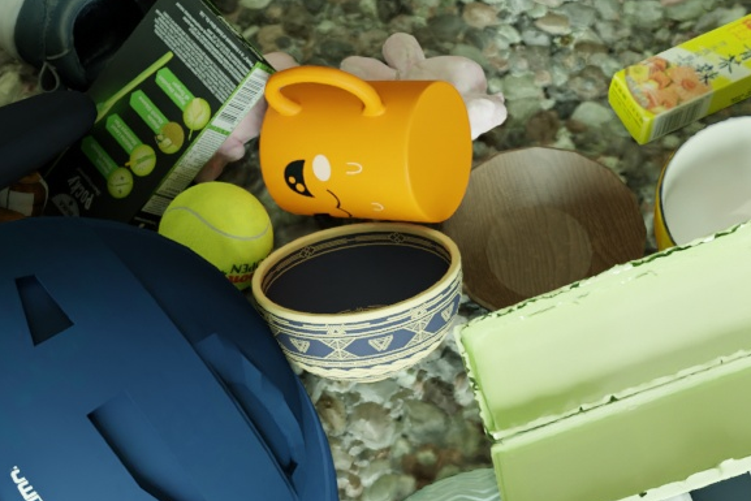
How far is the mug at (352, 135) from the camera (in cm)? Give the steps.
Endpoints: (258, 144), (472, 144)
True size ≈ 11.9 cm
Size in the image = 472 − 258 = 214 px
Focal length ≈ 1190 px
Distance from the camera = focal length × true size / size in the image = 1190 × 11.9 / 214 = 66.2 cm
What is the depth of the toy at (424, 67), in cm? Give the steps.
Endpoints: (349, 56), (491, 129)
True size ≈ 9.8 cm
Size in the image = √((491 − 349)² + (129 − 56)²) = 160 px
Distance from the camera = focal length × true size / size in the image = 1190 × 9.8 / 160 = 72.9 cm
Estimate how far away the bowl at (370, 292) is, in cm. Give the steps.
Endpoints: (250, 291), (463, 291)
True size ≈ 11.6 cm
Size in the image = 463 − 250 = 213 px
Distance from the camera = focal length × true size / size in the image = 1190 × 11.6 / 213 = 64.8 cm
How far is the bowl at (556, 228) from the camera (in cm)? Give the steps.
Endpoints: (460, 254), (632, 191)
True size ≈ 10.6 cm
Size in the image = √((632 − 460)² + (254 − 191)²) = 183 px
Distance from the camera = focal length × true size / size in the image = 1190 × 10.6 / 183 = 68.9 cm
